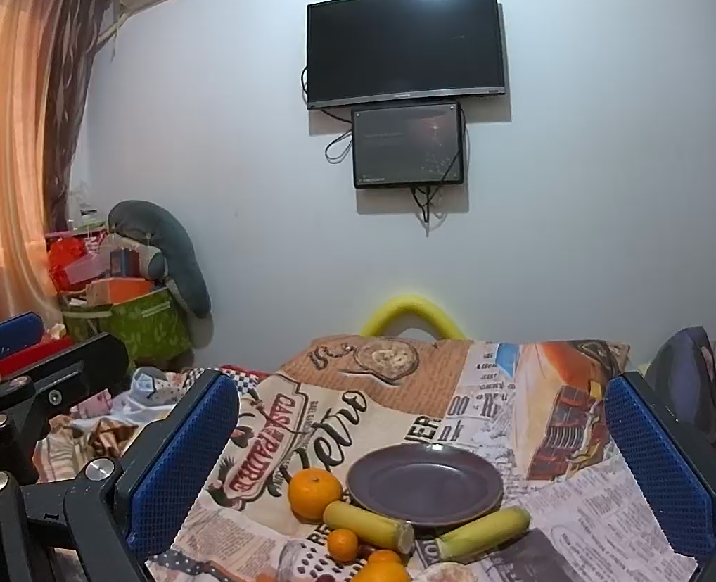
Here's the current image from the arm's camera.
If I'm looking through this camera, how far away is the spot at (x=217, y=222)?
around 1.78 m
Tell me how far into the scene the spot at (x=264, y=291) sits, measured from the camera.
around 1.79 m
In this image, which is closer: the spot at (x=515, y=533) or the spot at (x=548, y=174)?
the spot at (x=515, y=533)
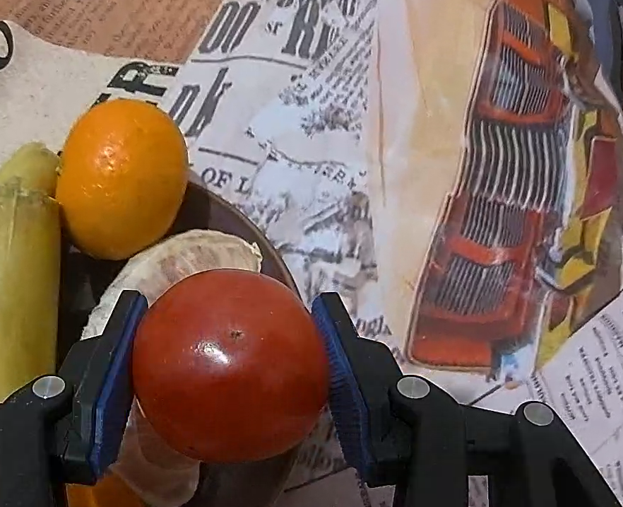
If I'm looking through this camera, how far away is the spot at (x=518, y=122)?
around 0.21 m
Tell me how far into the scene the spot at (x=351, y=66) sits, measured from the camera.
around 0.23 m
In this image, which is closer: the spot at (x=300, y=353) or the spot at (x=571, y=404)?
the spot at (x=300, y=353)
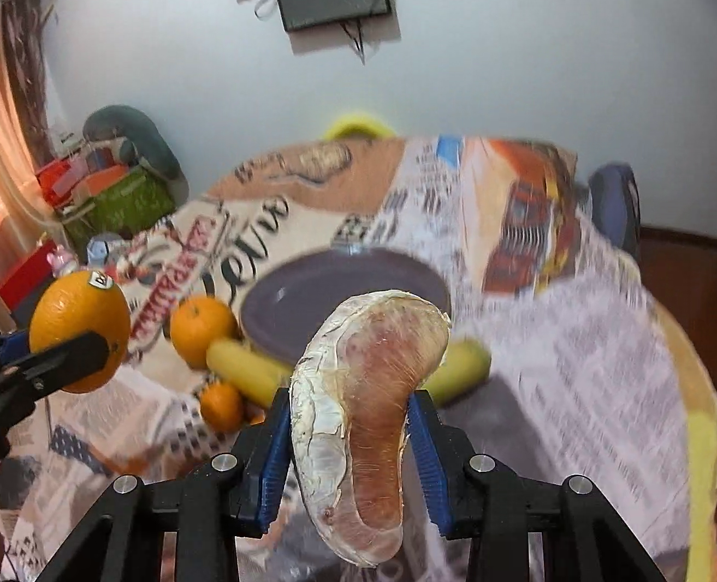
If I'm looking through this camera, how far away is the spot at (x=335, y=164)?
around 0.57 m
Tell me how far into the scene the spot at (x=130, y=305) sits, measured from the camera.
around 0.36 m
